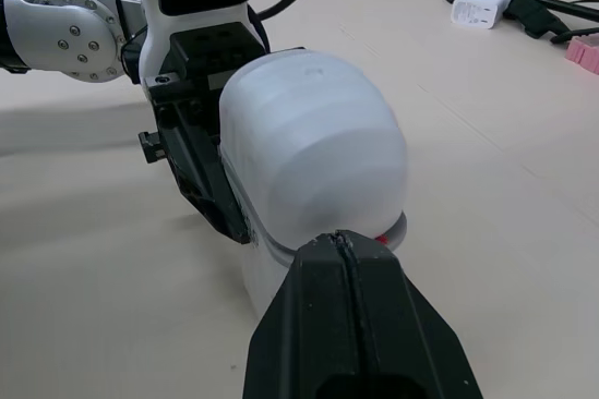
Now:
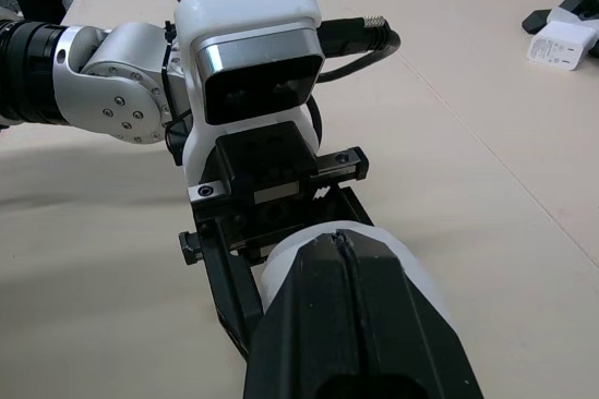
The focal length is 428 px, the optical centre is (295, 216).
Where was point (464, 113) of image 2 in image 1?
[398, 64]
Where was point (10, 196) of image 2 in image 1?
out of view
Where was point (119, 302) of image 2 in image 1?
[79, 227]
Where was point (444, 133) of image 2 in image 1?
[381, 79]
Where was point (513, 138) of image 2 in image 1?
[443, 81]
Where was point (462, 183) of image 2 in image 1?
[400, 115]
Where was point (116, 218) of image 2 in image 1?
[70, 163]
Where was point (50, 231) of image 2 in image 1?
[1, 178]
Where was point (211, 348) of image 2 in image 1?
[175, 253]
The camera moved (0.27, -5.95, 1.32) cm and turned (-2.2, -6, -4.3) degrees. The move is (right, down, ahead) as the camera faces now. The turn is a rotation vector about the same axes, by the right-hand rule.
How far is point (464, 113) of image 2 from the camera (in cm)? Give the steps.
In image 1: (398, 64)
Lens distortion: small
Corrected for the turn = (398, 64) rotated by (2.2, 6, 4.3) degrees = (461, 50)
Parallax in y = 50 - 113 = -63 px
Pixels from centre = 50 - 216 = -166 px
Depth = (focal length · move down - pixels from centre · move ahead) / parallax = (428 · (-5.95) - (-166) · 1.32) / (-63) = (-2546.6 - (-219.12)) / (-63) = -2327.48 / (-63) = 36.9 cm
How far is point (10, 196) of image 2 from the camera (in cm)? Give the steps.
In image 1: out of view, so can't triangulate
Depth ≈ 31.1 cm
